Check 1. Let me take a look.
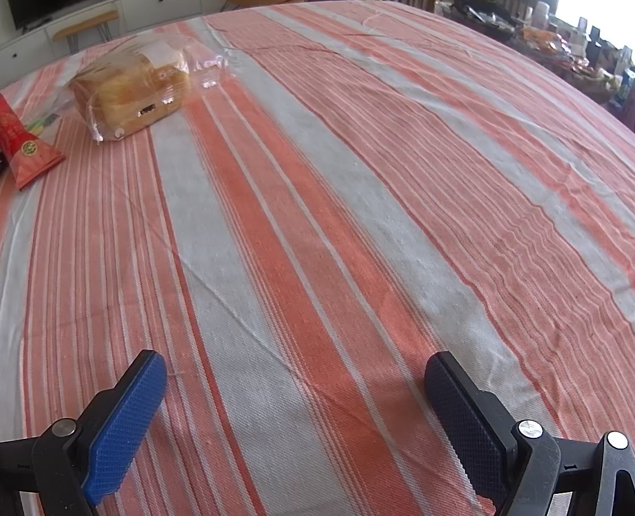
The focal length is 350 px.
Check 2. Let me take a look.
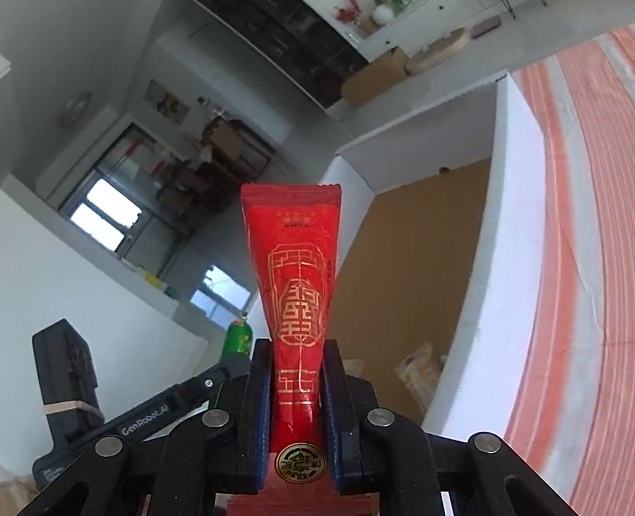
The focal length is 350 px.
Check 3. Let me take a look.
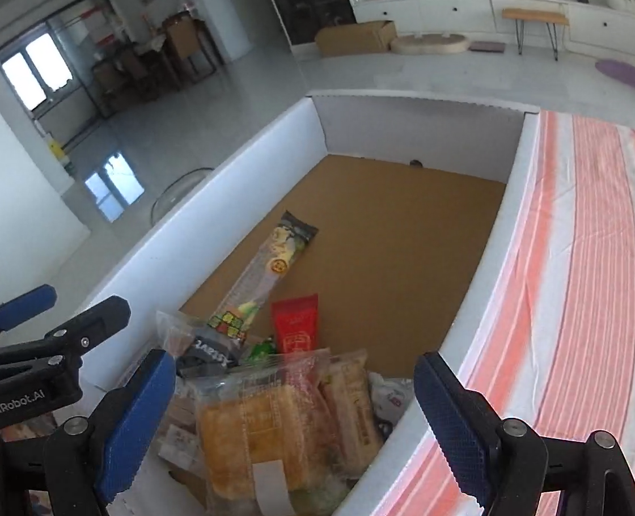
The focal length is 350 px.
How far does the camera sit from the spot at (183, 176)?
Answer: 1955mm
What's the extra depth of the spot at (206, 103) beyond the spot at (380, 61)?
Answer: 575mm
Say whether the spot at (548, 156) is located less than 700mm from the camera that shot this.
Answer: Yes
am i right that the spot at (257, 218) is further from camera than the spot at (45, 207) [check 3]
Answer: No
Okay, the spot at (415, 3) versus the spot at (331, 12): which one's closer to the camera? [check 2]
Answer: The spot at (415, 3)
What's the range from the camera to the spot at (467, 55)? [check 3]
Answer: 1972mm
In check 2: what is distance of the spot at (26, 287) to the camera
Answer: 1466mm
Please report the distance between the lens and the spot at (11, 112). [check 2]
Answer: 2097mm
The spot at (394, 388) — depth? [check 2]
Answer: 317mm
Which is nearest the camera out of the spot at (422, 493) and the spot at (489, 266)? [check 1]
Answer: The spot at (422, 493)
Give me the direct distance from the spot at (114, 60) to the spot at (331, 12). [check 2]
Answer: 2677mm
